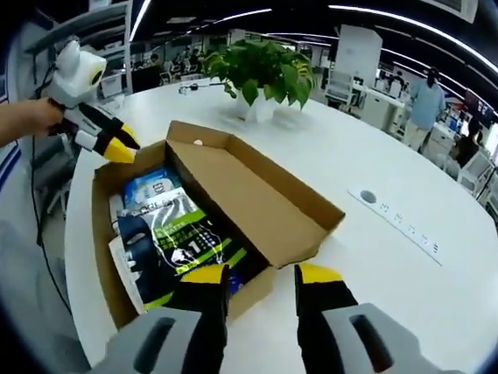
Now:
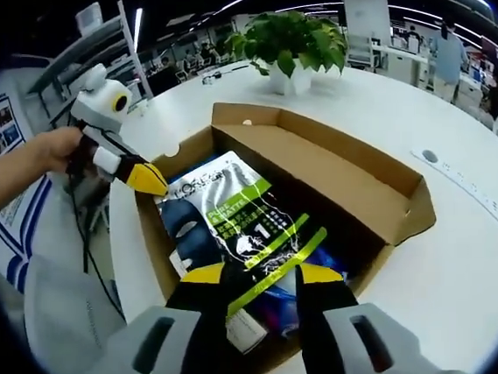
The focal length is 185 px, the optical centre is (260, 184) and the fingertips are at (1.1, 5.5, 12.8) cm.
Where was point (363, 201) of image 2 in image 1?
[269, 228]
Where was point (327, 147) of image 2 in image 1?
[264, 177]
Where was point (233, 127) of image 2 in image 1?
[183, 145]
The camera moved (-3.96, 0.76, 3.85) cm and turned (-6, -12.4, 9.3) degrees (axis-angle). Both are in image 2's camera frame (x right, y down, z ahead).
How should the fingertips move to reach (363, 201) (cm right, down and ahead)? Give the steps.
Match in image 1: (269, 228)
Lens distortion: too large to triangulate
Depth by eye ≈ 15.8 cm
Right of the camera ≈ 9.9 cm
Down from the camera ≈ 1.6 cm
Offset = (right, down, depth) - fingertips = (9.9, 1.6, 15.8) - (1.1, 5.5, 12.8) = (8.8, -3.9, 3.0) cm
Would closing now pinch that exact spot? no
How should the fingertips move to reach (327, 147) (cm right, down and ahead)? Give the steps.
Match in image 1: (264, 177)
Lens distortion: too large to triangulate
Depth by eye ≈ 29.5 cm
Right of the camera ≈ 11.3 cm
Down from the camera ≈ -6.2 cm
Offset = (right, down, depth) - fingertips = (11.3, -6.2, 29.5) - (1.1, 5.5, 12.8) = (10.2, -11.7, 16.7) cm
Would closing now pinch that exact spot? no
